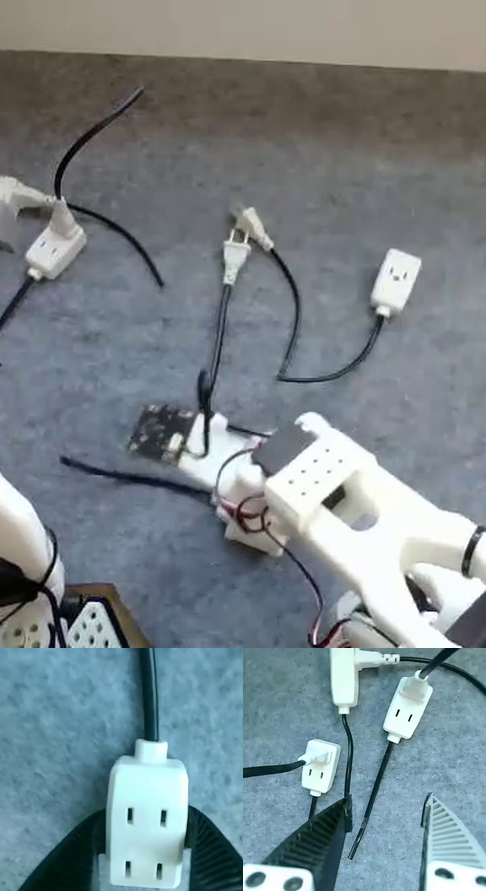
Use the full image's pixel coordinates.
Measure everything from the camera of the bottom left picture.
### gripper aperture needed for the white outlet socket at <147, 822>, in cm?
3.0 centimeters, roughly.

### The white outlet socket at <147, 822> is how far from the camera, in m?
Roughly 0.101 meters from the viewpoint.

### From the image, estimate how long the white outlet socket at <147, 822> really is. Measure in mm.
My estimate is 58 millimeters.

